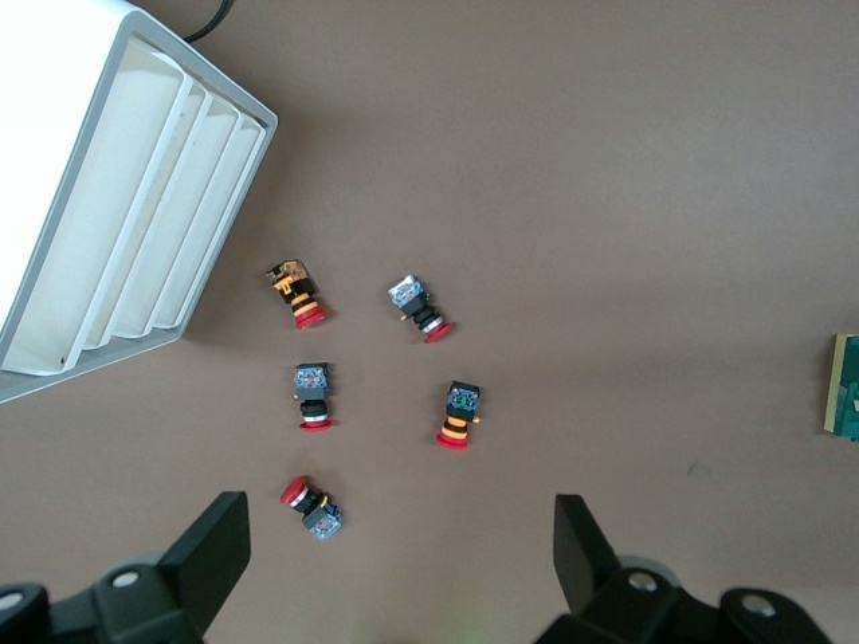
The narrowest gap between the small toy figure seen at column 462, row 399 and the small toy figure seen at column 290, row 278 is 170 millimeters.
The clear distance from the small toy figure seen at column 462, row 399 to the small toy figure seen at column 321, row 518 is 160 millimeters.
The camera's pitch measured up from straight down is 8°.
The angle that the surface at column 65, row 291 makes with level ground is 86°.
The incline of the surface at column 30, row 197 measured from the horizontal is 1°.
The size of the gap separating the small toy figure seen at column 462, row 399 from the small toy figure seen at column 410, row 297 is 55 millimeters.
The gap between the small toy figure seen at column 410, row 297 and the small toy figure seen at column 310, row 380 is 108 millimeters.
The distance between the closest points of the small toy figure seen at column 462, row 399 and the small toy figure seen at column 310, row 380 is 128 millimeters.
